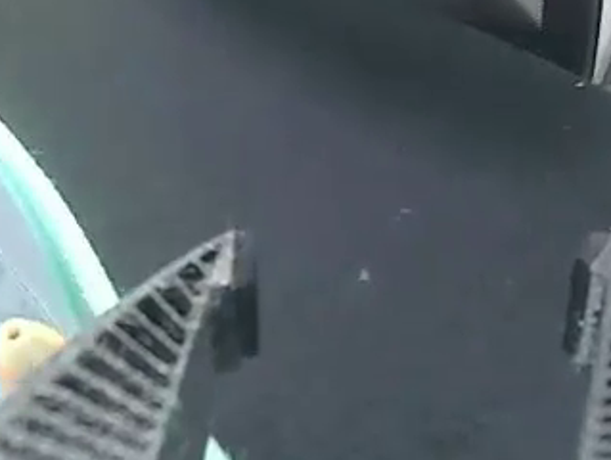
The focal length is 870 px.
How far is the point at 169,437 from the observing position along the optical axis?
0.100 meters

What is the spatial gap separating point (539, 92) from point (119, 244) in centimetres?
24.3

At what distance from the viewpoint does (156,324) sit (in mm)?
115

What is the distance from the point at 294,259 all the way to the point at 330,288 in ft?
0.075

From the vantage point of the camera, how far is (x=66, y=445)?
0.095m

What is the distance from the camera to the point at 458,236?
41.7 cm

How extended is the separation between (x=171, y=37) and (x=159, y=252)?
157mm

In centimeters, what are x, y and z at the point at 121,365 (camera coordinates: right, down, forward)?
(-2.2, 1.6, 10.6)

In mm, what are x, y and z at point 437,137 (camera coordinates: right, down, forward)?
(70, -49, 458)

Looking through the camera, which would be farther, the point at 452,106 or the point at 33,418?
the point at 452,106

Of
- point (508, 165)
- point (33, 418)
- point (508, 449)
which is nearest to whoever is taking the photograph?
point (33, 418)

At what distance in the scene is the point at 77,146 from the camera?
1.476 feet

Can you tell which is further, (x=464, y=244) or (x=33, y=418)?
(x=464, y=244)

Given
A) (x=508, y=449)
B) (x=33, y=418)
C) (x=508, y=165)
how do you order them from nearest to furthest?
(x=33, y=418) < (x=508, y=449) < (x=508, y=165)

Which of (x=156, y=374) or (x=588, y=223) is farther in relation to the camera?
(x=588, y=223)

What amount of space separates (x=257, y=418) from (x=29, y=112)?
0.706 feet

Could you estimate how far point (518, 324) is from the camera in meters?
0.388

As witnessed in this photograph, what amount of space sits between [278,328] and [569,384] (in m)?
0.124

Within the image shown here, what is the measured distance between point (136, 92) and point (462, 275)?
204mm

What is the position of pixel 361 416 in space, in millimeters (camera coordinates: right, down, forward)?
(22, 74, 360)

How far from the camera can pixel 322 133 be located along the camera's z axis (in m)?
0.459

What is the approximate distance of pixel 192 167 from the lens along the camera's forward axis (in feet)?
1.449

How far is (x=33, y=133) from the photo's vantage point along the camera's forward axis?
45.5 cm
